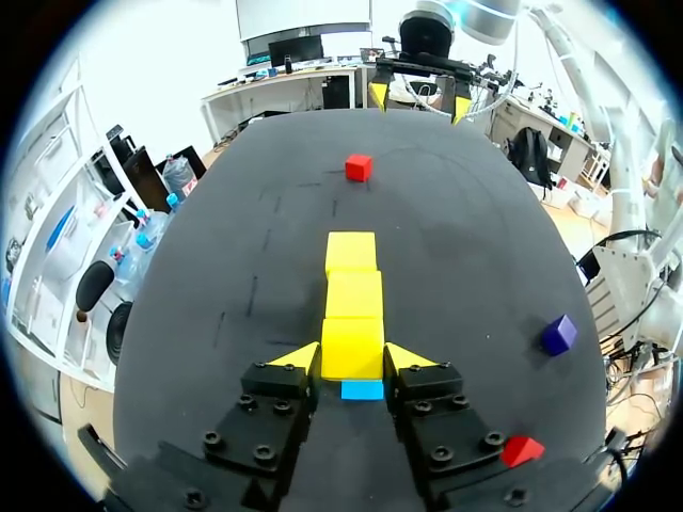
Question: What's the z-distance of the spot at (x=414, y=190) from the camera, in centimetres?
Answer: 31.4

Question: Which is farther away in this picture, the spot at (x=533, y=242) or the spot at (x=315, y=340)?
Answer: spot at (x=533, y=242)

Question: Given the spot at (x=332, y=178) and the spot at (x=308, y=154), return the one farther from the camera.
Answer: spot at (x=308, y=154)

